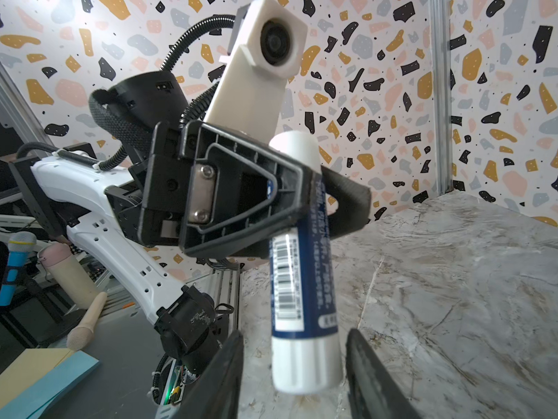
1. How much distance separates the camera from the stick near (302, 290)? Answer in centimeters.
8.1
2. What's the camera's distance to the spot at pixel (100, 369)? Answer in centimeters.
54.5
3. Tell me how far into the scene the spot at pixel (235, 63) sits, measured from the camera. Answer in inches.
5.5
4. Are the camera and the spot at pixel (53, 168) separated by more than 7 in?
Yes.
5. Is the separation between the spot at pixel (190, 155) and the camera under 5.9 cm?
No.
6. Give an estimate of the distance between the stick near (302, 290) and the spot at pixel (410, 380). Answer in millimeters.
364
